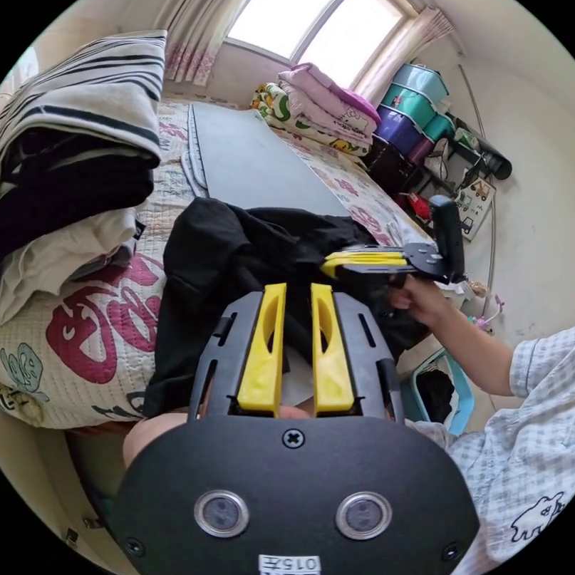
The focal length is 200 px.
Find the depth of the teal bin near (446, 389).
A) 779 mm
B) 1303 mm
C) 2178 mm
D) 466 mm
A)
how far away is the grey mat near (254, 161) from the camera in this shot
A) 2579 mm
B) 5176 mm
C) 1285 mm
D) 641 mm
D)
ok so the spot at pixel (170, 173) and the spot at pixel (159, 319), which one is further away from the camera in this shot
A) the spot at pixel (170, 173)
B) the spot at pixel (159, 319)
A)
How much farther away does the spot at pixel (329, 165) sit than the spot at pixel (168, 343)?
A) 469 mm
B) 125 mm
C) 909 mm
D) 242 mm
C)
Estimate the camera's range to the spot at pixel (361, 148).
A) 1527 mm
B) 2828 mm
A)
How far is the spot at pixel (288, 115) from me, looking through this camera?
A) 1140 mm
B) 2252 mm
A)
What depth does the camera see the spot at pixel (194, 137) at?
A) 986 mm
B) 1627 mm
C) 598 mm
C)
